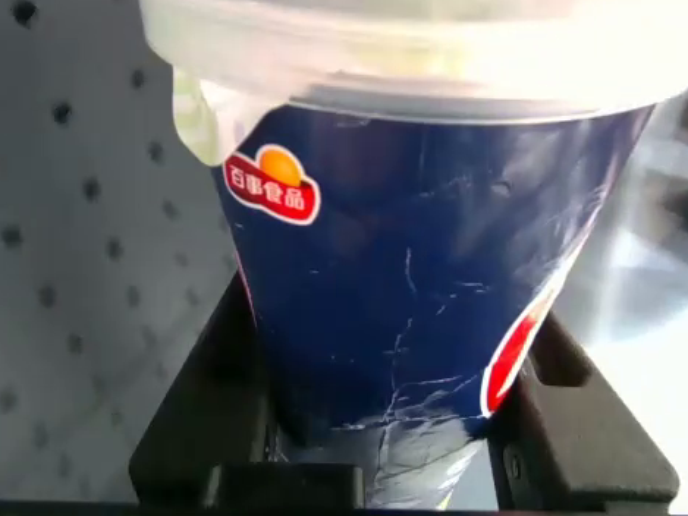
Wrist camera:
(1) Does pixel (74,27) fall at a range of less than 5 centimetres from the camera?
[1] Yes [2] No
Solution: [2]
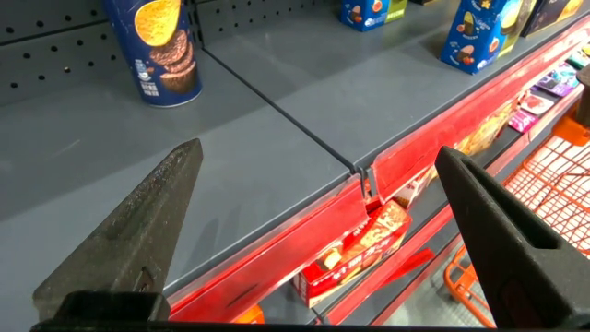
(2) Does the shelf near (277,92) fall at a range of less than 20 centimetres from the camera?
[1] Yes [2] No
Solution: [2]
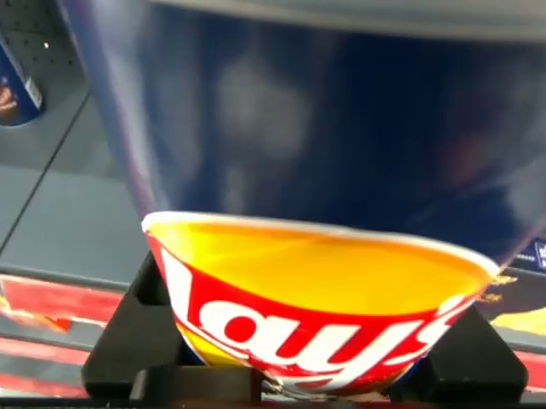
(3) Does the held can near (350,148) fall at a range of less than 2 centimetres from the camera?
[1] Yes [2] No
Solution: [2]
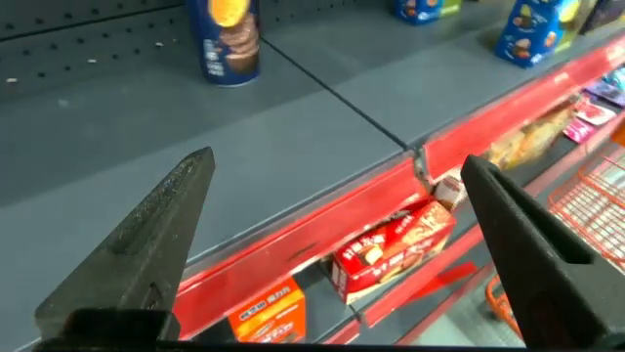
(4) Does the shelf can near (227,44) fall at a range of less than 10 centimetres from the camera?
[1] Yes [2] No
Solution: [2]
